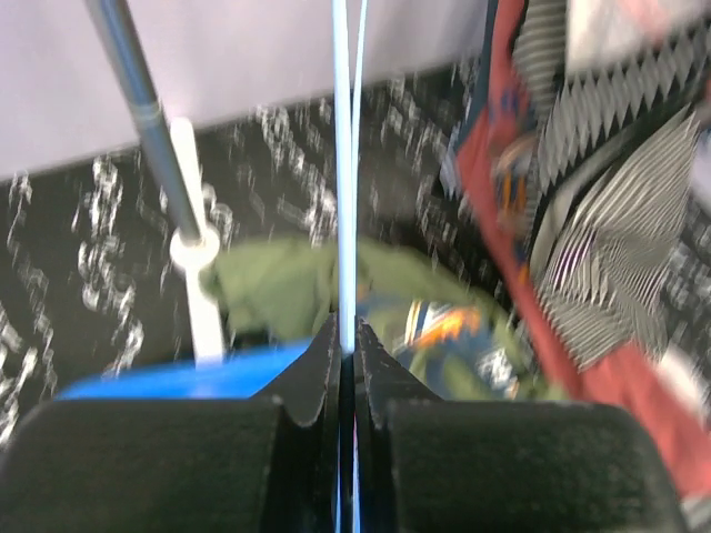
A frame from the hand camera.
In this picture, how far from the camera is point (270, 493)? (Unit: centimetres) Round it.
4 centimetres
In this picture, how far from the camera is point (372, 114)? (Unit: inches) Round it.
26 inches
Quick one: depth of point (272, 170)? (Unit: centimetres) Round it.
60 centimetres
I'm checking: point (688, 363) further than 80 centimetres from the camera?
No
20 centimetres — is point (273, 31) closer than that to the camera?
No
